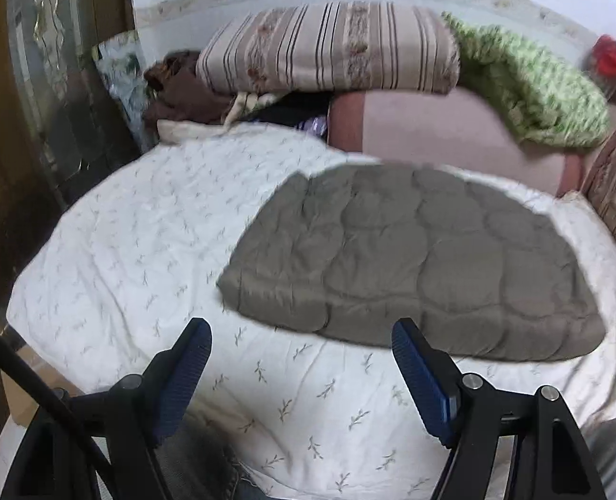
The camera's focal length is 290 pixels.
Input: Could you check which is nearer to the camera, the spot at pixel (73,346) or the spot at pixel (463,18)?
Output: The spot at pixel (73,346).
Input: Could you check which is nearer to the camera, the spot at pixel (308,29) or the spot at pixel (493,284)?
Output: The spot at pixel (493,284).
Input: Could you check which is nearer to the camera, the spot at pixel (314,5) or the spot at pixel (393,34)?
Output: The spot at pixel (393,34).
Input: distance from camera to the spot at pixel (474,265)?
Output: Around 11.1 inches.
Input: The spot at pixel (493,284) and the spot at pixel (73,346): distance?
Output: Around 21.7 inches.
